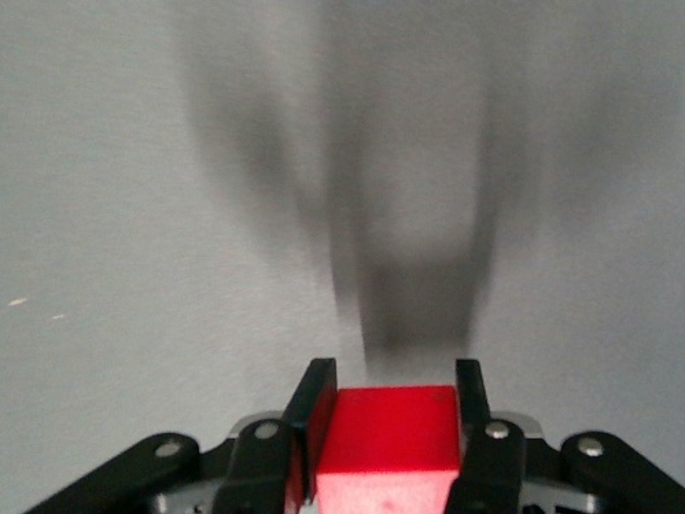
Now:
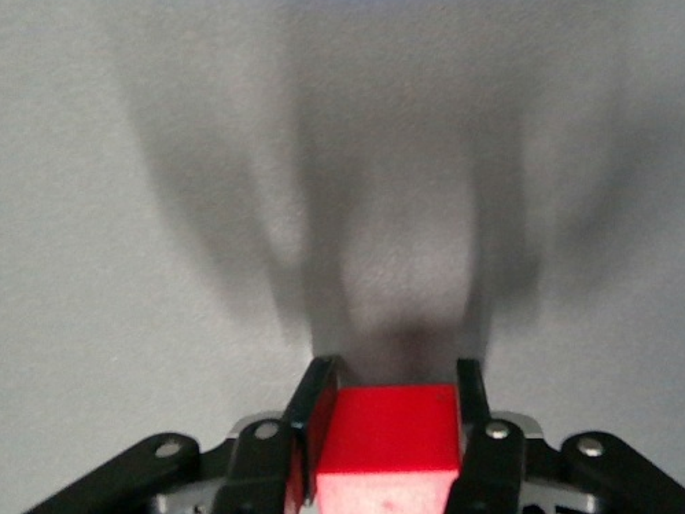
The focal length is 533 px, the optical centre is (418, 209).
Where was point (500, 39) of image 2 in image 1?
[512, 150]
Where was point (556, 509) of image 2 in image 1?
on the gripper
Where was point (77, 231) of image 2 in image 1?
[161, 278]
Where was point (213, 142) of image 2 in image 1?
[282, 214]
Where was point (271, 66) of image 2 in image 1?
[334, 161]
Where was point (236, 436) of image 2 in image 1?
on the gripper
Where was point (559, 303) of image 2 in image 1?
[542, 348]
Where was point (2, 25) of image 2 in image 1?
[127, 120]
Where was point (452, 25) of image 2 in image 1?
[477, 138]
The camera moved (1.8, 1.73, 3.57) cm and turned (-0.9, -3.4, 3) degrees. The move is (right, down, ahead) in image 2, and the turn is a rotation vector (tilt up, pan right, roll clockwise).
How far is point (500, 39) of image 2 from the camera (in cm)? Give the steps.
In image 1: (512, 150)
Lens distortion: small
With the camera's turn undone = (512, 150) rotated by (0.9, 3.4, -3) degrees = (542, 135)
Parallax in y = 135 - 39 = 96 px
Pixels from centre = 135 - 209 = -74 px
Depth = (focal length × move down - pixels from centre × move ahead) / parallax = (533 × 1.73 - (-74) × 3.57) / 96 = (922.09 - (-264.18)) / 96 = 1186.27 / 96 = 12.4 cm
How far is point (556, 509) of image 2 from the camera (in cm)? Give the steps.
In image 1: it moves with the camera, so can't triangulate
Depth by eye ≈ 10.4 cm
